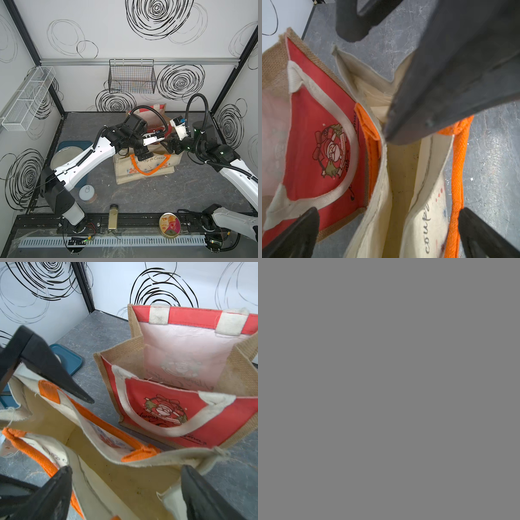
- If I wanted my jaws lined up with the red jute bag near (193, 419), how far would I slide sideways? Roughly is fine.
- right 99 millimeters
- Depth reading at the red jute bag near (193, 419)? Roughly is fine.
- roughly 221 millimeters
